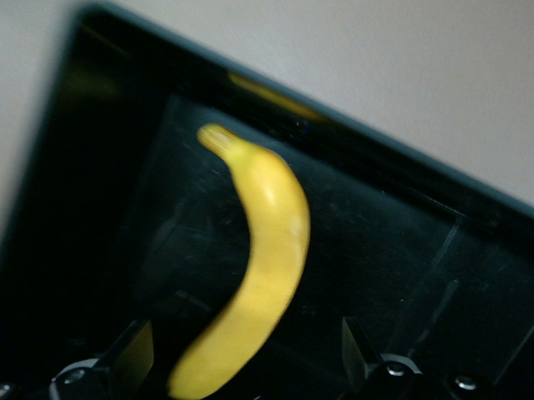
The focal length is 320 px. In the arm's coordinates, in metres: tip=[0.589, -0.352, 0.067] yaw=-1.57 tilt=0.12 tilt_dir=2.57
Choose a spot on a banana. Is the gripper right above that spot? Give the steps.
Banana: at (262, 250)
Spot straight below the gripper: (257, 290)
Error right in the image ≈ 0.004 m
Error up in the image ≈ 0.026 m
Image right, in the arm's axes = (cos(yaw), sin(yaw)) = (cos(-1.57), sin(-1.57)) = (0.001, -1.000)
Image up, in the arm's axes = (-sin(yaw), cos(yaw)) = (1.000, 0.001)
Move = error right × image right + error up × image up = 0.004 × (0.001, -1.000) + 0.026 × (1.000, 0.001) = (0.026, -0.004) m
Target = tip + move = (0.589, -0.352) + (0.026, -0.004) = (0.615, -0.356) m
Length of the move = √(0.026² + (-0.004)²) = 0.026 m
Lined up (within 0.02 m)? 0.026 ≥ 0.02, so no
